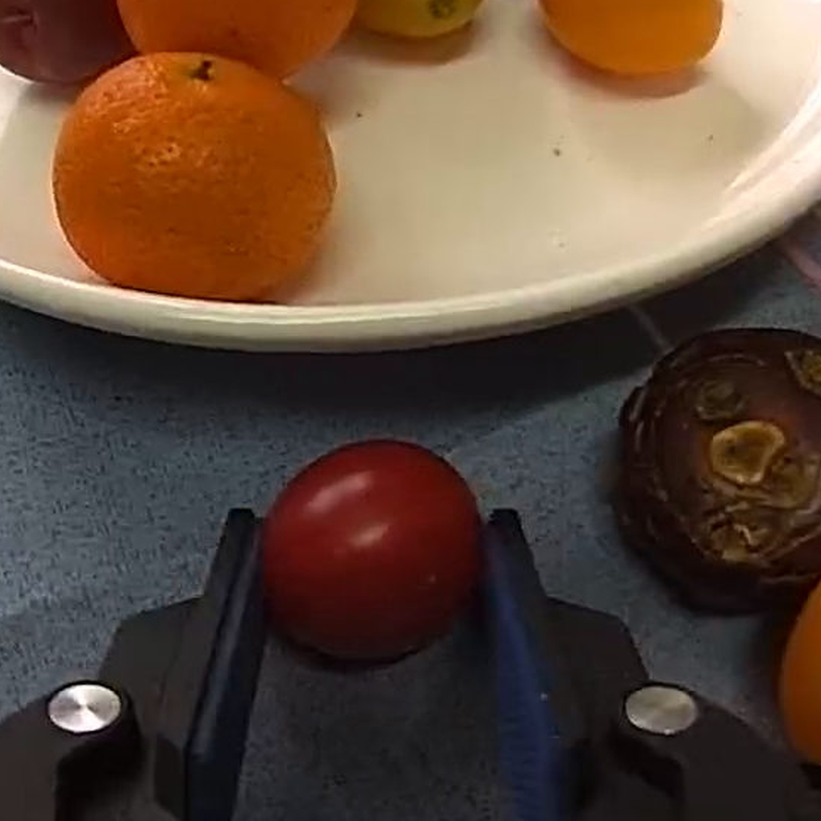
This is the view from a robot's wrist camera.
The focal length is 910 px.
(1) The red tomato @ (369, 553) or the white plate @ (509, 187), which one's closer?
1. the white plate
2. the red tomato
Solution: 2
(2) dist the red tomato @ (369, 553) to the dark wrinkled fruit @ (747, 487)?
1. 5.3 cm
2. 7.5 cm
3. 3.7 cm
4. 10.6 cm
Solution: 1
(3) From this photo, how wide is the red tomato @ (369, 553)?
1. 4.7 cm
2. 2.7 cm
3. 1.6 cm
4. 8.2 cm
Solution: 2
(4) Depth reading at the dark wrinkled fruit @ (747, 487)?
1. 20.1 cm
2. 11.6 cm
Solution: 2
